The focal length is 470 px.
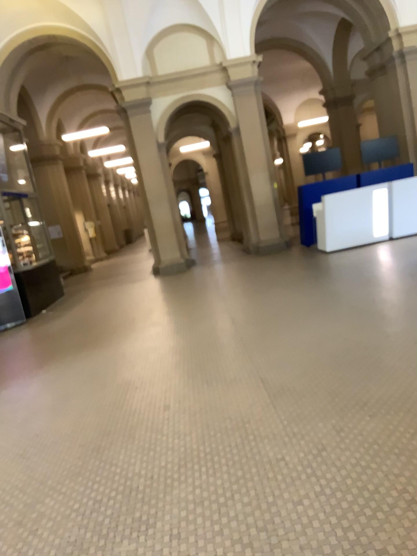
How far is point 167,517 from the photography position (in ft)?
7.50

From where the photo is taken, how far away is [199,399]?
3.59m

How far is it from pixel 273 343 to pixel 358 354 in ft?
2.98

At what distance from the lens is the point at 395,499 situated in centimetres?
209

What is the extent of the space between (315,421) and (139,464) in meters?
1.11

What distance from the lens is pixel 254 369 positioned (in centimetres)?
398

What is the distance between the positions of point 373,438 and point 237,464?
2.53 ft

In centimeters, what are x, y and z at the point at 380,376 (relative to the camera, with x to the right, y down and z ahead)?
(123, 72, 337)

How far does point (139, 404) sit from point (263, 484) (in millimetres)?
1590

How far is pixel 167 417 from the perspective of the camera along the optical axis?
3398 millimetres

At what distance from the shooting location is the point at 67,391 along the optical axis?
14.4 ft

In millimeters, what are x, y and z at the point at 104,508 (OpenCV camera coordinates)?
(-553, 1221, 2465)

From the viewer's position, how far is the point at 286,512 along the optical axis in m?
2.14

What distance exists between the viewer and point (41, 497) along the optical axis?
269 cm

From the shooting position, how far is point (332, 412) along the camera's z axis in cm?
297

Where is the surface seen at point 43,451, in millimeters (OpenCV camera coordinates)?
(-1153, 1219, 3254)
